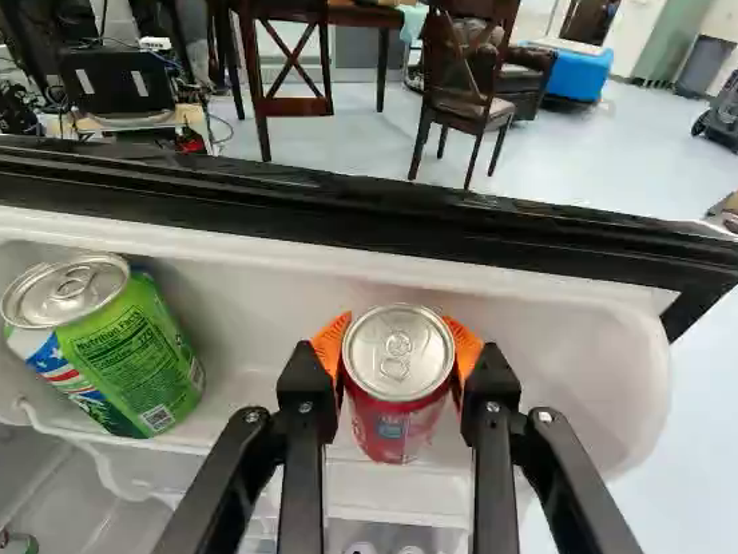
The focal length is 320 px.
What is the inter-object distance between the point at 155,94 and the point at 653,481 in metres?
2.037

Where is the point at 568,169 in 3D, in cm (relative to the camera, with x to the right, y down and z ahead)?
(147.7, -79.5, 220.1)

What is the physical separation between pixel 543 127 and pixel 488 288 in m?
3.454

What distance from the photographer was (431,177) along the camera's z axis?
6.380ft

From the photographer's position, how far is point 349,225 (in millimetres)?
162

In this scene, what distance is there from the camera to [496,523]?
84 mm

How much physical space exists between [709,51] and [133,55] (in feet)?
25.687

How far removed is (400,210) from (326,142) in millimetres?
2270

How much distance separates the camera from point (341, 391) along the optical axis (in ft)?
0.499

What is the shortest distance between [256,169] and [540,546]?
3.070 feet

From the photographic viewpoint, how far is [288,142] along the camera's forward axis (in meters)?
2.169

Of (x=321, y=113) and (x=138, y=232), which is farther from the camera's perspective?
(x=321, y=113)

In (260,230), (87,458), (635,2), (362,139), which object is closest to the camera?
(260,230)

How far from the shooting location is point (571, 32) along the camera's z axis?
17.748 feet

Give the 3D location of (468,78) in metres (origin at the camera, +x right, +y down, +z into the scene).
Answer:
(0.465, -0.922, 1.429)

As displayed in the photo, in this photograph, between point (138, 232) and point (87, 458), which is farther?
point (87, 458)

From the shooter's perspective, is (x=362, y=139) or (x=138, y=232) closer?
(x=138, y=232)

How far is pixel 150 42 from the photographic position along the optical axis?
1201 millimetres

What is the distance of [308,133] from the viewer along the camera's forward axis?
2320mm

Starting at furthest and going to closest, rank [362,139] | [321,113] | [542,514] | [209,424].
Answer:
[362,139] > [321,113] > [542,514] > [209,424]

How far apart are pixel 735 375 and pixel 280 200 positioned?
1.656 metres

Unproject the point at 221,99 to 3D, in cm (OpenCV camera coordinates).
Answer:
(-114.0, -138.6, 260.7)

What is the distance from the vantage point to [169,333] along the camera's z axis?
205 mm
